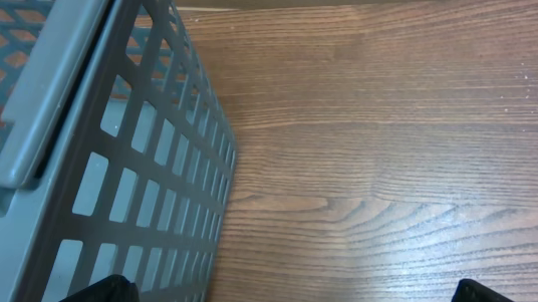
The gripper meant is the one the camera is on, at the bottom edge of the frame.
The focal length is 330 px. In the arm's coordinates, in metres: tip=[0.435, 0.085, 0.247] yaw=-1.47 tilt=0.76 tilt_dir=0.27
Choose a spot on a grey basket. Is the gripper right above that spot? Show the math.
Grey basket: pixel (150, 164)
Going straight down, the gripper lands at: (323, 282)
Gap right in the picture ≈ -0.080 m
Gap up in the picture ≈ 0.060 m
Picture right, in the arm's axes = (cos(yaw), sin(yaw)) = (cos(-1.47), sin(-1.47)) = (0.101, -0.995)
Picture up, in the arm's axes = (-sin(yaw), cos(yaw)) = (0.995, 0.101)
Move = gap right · picture right + gap up · picture up = -0.080 · (0.101, -0.995) + 0.060 · (0.995, 0.101) = (0.052, 0.086) m
Goal = tip + move = (0.435, 0.085) + (0.052, 0.086) = (0.487, 0.171) m
Distance to move = √(0.052² + 0.086²) = 0.100 m
Lined up (within 0.02 m)? 0.100 ≥ 0.02, so no
